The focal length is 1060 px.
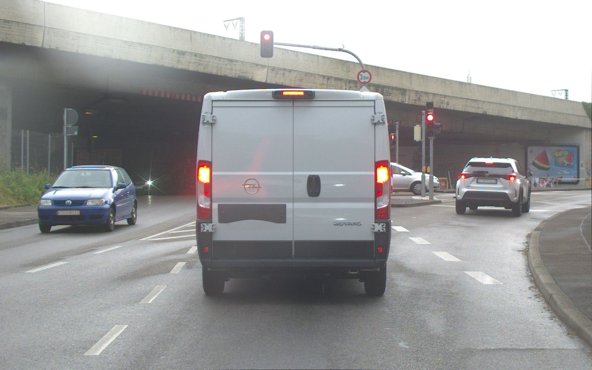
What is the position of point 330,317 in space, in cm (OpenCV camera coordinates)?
(35, 129, 1004)

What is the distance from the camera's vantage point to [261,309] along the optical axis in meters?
10.5

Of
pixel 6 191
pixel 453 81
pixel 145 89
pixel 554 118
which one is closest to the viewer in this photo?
pixel 6 191

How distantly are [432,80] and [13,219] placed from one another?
3859 centimetres

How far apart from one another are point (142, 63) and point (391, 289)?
3576 cm

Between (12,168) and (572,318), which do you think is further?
(12,168)

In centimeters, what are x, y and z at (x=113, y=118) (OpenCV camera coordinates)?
(-1111, -385, 6509)

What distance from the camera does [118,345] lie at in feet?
27.2

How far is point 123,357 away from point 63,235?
13.1 meters

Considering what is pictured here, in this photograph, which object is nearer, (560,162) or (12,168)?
(12,168)

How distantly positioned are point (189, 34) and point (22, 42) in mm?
7862

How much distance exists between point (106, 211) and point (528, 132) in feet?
180

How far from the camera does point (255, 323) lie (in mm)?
9472

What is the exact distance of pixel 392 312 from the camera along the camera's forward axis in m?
10.4

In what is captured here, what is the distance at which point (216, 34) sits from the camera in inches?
1840

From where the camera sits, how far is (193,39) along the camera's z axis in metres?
45.6

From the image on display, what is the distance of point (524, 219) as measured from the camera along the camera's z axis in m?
26.1

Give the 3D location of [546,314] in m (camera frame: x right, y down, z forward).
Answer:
(2.49, 1.30, 10.40)

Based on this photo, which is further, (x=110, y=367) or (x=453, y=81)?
(x=453, y=81)

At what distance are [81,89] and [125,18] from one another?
564 cm

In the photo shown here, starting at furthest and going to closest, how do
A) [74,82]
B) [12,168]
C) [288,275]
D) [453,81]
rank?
1. [453,81]
2. [74,82]
3. [12,168]
4. [288,275]

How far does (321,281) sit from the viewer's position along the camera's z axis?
10.9 metres

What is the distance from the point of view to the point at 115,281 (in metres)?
13.0
